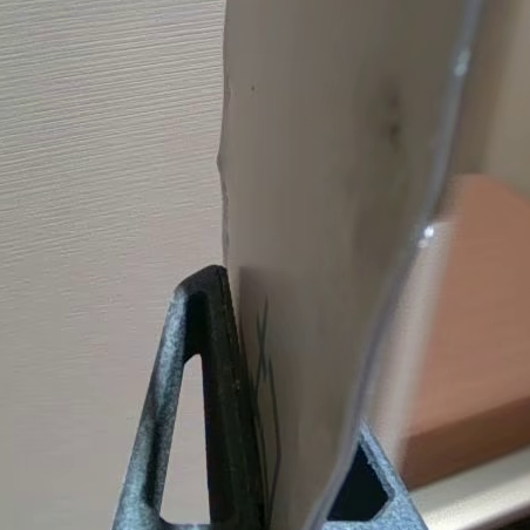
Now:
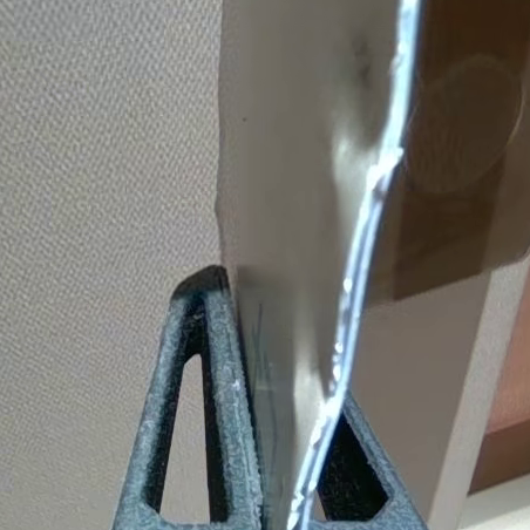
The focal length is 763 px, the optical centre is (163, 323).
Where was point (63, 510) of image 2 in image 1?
[82, 420]
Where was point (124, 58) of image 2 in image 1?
[166, 42]
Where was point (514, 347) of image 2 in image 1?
[425, 366]
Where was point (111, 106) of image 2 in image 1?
[154, 77]
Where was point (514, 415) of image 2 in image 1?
[427, 422]
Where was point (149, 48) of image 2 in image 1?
[182, 37]
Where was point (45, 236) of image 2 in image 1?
[97, 173]
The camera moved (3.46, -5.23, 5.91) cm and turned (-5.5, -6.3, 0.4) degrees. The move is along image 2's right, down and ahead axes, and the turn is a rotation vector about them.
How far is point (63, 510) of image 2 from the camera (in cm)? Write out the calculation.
Match in image 1: (82, 420)
Lens distortion: small
With the camera's turn undone = (82, 420) rotated by (5.5, 6.3, -0.4) degrees = (167, 346)
Shift in y = 346 - 510 = -164 px
Pixels from centre = 346 - 323 = 23 px
Depth = (focal length * move down - pixels from centre * move ahead) / shift = (763 * (-5.23) - 23 * 5.91) / (-164) = (-3990.49 - 135.93) / (-164) = -4126.42 / (-164) = 25.2 cm
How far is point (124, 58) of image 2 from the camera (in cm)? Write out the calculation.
Match in image 1: (166, 42)
Lens distortion: small
With the camera's turn undone = (166, 42) rotated by (5.5, 6.3, -0.4) degrees = (250, -47)
Shift in x = 250 - 124 = 126 px
Pixels from centre = 250 - 163 = 87 px
Depth = (focal length * move right - pixels from centre * move ahead) / shift = (763 * 3.46 - 87 * 5.91) / 126 = (2639.98 - 514.17) / 126 = 2125.81 / 126 = 16.9 cm
